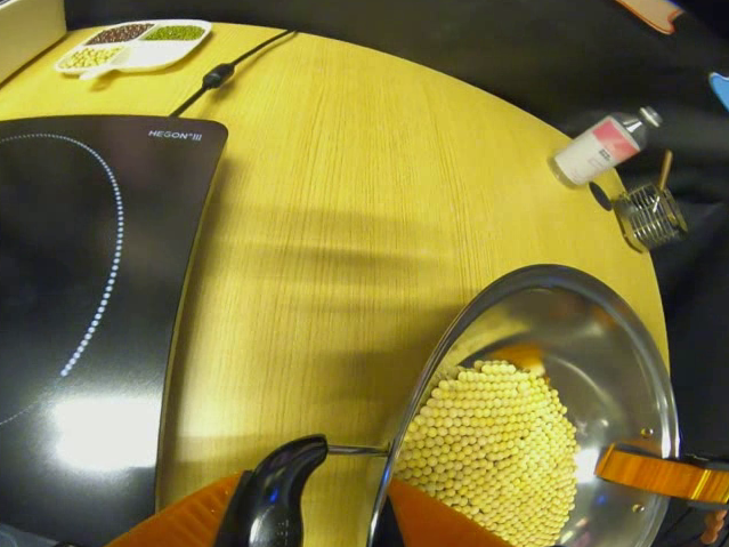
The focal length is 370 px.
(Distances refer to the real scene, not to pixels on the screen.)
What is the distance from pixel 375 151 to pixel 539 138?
0.30 m

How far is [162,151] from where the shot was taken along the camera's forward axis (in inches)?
7.04

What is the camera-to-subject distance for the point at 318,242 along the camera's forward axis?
0.805ft

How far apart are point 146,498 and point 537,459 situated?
0.22m

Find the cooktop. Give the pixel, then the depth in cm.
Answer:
(15, 299), 11.6 cm

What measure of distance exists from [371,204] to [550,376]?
190 mm

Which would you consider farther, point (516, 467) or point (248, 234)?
point (248, 234)

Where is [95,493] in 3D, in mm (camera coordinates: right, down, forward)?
(-116, 105, 97)

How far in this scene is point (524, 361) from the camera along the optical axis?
210 millimetres

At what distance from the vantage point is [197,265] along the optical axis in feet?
0.68

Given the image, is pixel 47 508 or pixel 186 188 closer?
pixel 47 508

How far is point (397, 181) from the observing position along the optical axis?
0.982ft

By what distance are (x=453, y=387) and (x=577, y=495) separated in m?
0.15

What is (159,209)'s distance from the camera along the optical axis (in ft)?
0.54

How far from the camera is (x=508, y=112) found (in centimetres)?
45.4

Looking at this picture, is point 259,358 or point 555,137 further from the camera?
point 555,137

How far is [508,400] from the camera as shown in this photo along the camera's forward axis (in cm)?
19.5

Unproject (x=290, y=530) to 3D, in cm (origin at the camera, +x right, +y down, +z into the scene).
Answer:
(-2.0, 8.7, 8.2)
